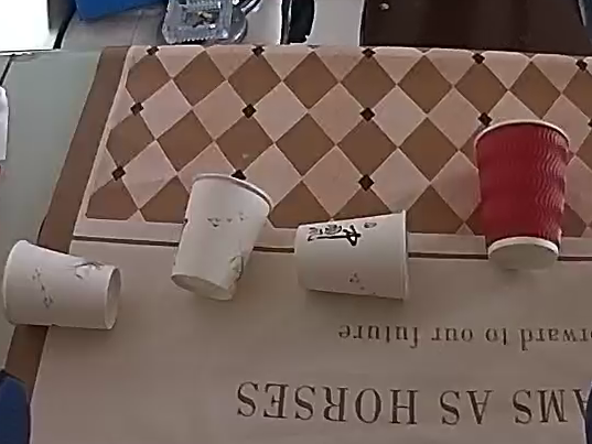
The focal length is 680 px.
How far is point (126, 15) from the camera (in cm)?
123.5
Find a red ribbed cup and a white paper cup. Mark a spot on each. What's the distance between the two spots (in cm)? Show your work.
Red ribbed cup: at (521, 156), depth ≈ 56.2 cm
White paper cup: at (228, 210), depth ≈ 55.9 cm
Gap across the image ≈ 25.3 cm
Depth gap = 56.2 - 55.9 = 0.3 cm
Total distance = sqrt(gap across the image^2 + depth gap^2) = sqrt(25.3^2 + 0.3^2) = 25.3 cm
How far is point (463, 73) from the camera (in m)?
0.724
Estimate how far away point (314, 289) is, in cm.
56.0
